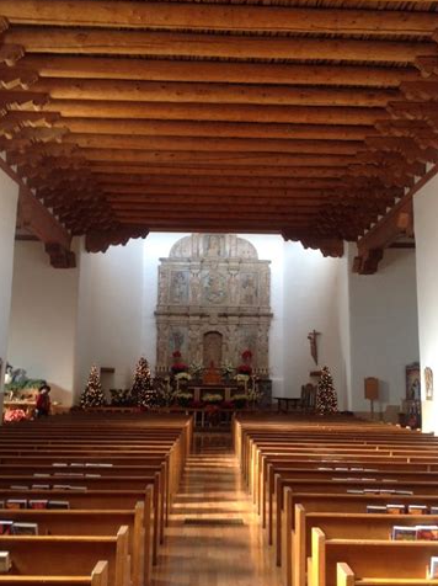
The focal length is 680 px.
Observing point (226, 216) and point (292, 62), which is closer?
point (292, 62)

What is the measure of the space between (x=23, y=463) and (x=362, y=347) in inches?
464

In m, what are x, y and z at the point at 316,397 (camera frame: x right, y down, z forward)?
(2.60, 2.76, 18.24)

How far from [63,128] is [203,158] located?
8.01 feet

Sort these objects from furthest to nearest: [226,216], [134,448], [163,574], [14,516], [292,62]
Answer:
[226,216], [292,62], [134,448], [163,574], [14,516]

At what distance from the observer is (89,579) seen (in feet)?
7.65

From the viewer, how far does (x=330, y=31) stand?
712 cm

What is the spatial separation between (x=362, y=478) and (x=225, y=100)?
5560 mm

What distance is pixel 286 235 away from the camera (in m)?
17.3

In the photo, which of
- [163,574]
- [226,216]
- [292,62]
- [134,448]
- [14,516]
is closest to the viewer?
[14,516]

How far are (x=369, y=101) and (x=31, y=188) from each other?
266 inches

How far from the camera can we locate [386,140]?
10499mm

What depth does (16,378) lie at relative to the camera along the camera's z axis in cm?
1563

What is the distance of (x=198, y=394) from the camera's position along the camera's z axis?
63.2 ft

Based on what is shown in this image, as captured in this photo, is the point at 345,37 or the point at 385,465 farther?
the point at 345,37

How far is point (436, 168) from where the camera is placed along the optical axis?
1086cm

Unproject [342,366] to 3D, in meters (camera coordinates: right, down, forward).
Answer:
(3.15, 1.86, 17.42)

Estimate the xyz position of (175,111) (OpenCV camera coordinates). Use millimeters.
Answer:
(-617, -2565, 9592)

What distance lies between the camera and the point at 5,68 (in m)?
8.16

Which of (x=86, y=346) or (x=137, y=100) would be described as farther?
(x=86, y=346)

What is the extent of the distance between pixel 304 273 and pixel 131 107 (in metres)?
13.6

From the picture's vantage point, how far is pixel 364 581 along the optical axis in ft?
7.90

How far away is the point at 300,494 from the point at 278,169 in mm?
8595
